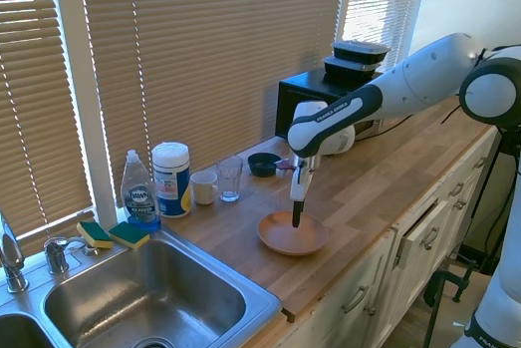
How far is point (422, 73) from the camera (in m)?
0.743
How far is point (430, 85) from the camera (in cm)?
74.3
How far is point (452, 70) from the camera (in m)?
0.711
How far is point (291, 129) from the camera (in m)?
0.967
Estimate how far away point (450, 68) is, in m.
0.710
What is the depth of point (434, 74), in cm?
72.9
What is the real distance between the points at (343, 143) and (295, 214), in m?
0.247
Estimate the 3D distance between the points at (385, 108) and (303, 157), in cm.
21.9
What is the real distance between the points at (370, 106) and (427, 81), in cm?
11.0
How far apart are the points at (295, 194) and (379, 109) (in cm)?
31.6
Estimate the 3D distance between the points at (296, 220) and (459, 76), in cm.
54.3
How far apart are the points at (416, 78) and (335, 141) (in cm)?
24.5
